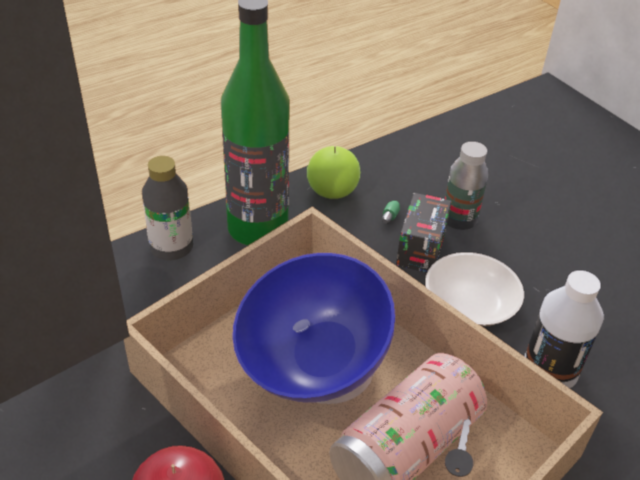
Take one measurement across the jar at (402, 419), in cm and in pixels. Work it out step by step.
Actual size ≈ 7.2 cm
Edges: (383, 397), (435, 458)
Size in the image = √((435 - 383)² + (458 - 397)²) = 80 px
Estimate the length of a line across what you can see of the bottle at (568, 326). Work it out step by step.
Actual size ≈ 5.7 cm
Edges: (539, 314), (595, 337)
Size in the image = √((595 - 539)² + (337 - 314)²) = 61 px
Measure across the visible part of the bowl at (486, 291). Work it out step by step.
Actual size ≈ 10.5 cm
Edges: (441, 259), (515, 311)
Size in the image = √((515 - 441)² + (311 - 259)²) = 90 px
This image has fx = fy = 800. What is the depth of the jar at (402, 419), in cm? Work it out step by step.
Depth = focal length × actual size / size in the image = 800 × 7.2 / 80 = 72.0 cm
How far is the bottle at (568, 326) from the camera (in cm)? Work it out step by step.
Depth = focal length × actual size / size in the image = 800 × 5.7 / 61 = 74.8 cm
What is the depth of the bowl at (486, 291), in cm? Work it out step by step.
Depth = focal length × actual size / size in the image = 800 × 10.5 / 90 = 93.3 cm
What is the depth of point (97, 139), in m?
2.266
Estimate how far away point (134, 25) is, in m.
2.741
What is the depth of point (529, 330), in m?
0.890
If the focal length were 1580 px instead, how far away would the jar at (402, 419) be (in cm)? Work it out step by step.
Depth = focal length × actual size / size in the image = 1580 × 7.2 / 80 = 142.2 cm
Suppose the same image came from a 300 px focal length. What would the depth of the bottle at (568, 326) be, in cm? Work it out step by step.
Depth = focal length × actual size / size in the image = 300 × 5.7 / 61 = 28.0 cm
